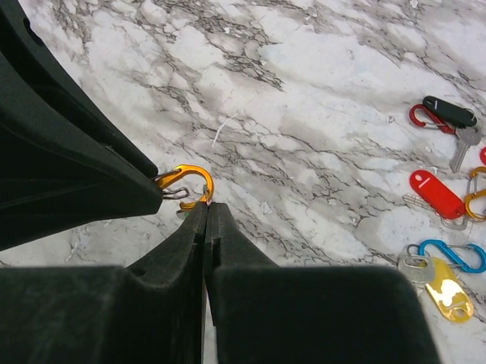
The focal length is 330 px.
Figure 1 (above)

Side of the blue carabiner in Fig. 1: right.
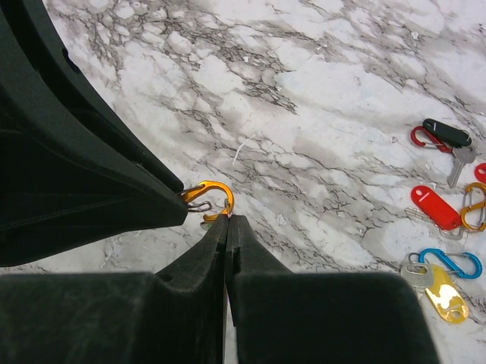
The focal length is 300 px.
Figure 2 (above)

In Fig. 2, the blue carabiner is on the right.
